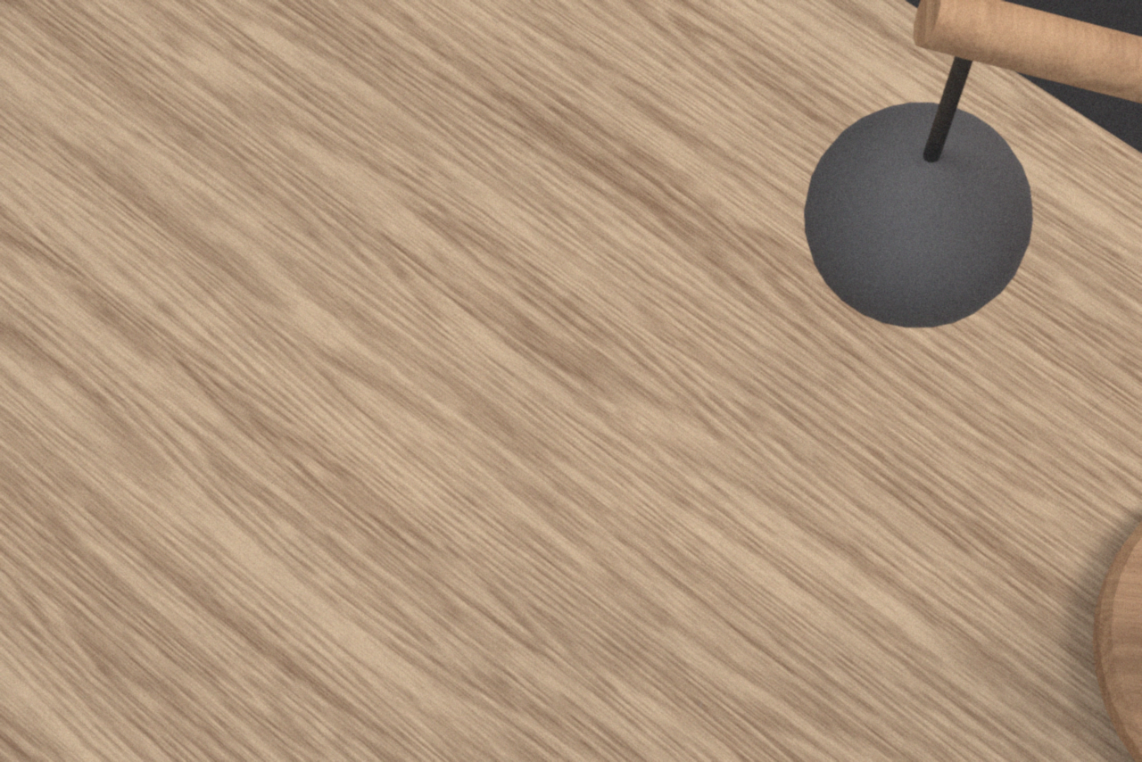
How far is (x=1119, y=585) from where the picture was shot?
59.7 centimetres

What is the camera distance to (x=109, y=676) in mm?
599

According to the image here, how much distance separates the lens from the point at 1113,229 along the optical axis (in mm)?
663

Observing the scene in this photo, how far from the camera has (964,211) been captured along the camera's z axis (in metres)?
0.351

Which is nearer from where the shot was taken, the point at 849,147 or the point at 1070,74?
the point at 1070,74

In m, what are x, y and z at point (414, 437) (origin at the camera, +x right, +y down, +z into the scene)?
(-0.050, 0.018, 0.631)

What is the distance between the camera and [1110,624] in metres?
0.592

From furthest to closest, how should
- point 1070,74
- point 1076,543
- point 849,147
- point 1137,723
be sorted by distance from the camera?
point 1076,543, point 1137,723, point 849,147, point 1070,74

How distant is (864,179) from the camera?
35.6 centimetres

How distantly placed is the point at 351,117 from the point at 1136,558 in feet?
0.982

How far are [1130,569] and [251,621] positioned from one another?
0.271 meters

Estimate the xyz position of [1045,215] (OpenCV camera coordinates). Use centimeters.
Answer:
(16.1, -5.6, 66.5)

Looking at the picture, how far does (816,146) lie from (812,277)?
0.166 feet

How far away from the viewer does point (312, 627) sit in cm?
60.5

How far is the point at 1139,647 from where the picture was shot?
1.932 ft

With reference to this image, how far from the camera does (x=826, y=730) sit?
1.944ft

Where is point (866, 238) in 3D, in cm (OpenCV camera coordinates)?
(5.4, -2.6, 35.6)

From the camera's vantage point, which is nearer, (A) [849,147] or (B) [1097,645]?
(A) [849,147]

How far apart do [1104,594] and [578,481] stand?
16.6 centimetres

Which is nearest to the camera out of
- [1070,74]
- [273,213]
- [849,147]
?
[1070,74]

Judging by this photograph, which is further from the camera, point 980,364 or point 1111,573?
point 980,364

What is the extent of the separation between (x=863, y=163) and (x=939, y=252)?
0.071ft

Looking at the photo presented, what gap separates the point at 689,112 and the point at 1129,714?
0.819ft
